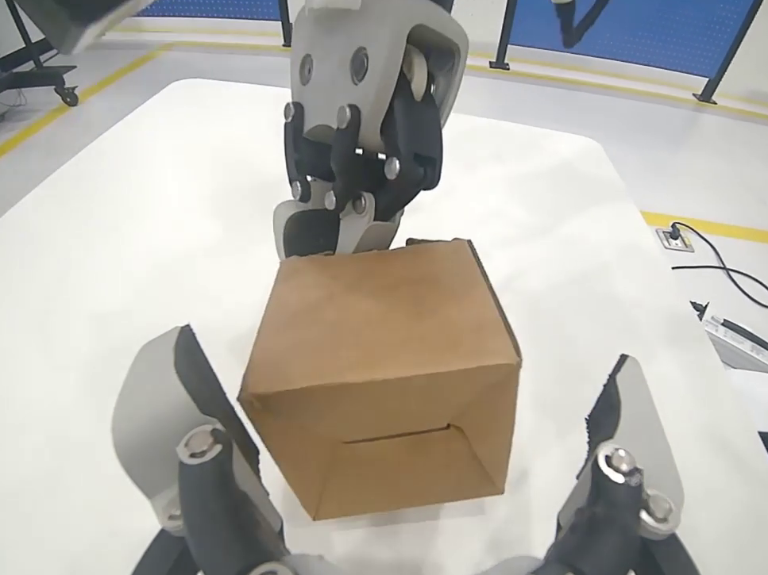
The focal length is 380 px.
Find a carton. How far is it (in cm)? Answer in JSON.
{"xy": [384, 358], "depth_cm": 11.7}
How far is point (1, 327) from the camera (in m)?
0.230
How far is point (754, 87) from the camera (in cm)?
249.6
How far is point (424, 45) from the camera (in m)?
0.132
